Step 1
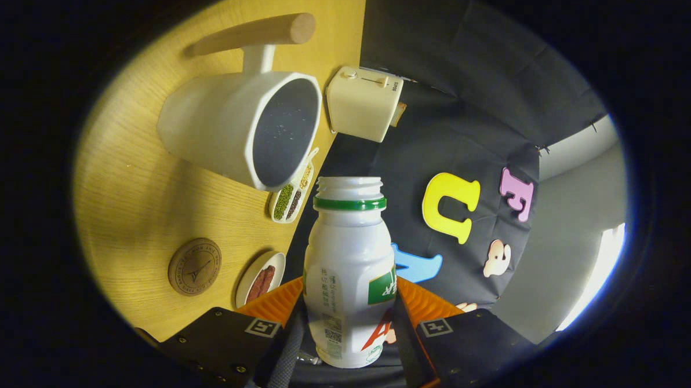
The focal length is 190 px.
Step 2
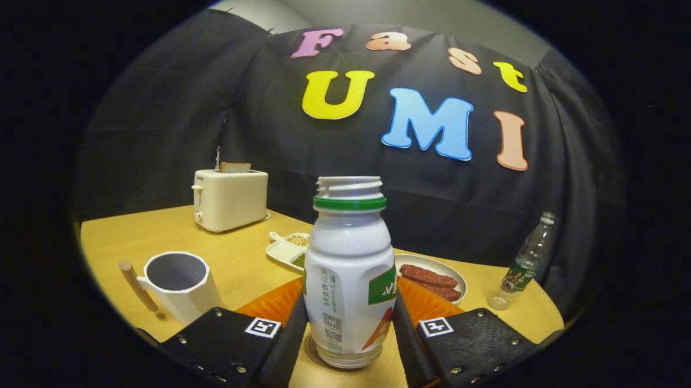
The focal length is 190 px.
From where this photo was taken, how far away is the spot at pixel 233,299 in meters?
roughly 0.201 m
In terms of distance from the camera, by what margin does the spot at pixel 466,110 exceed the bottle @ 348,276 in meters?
roughly 0.466 m
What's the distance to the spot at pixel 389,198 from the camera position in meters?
roughly 0.663 m
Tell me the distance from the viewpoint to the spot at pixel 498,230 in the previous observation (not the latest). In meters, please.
roughly 0.751 m
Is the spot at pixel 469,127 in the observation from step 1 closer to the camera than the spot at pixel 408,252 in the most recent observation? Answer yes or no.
no
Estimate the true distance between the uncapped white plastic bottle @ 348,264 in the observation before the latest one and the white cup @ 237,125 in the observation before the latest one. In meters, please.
roughly 0.089 m
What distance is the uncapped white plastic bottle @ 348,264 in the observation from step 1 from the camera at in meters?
roughly 0.086 m
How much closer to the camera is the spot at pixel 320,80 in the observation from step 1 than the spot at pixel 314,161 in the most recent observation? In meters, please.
0.403 m
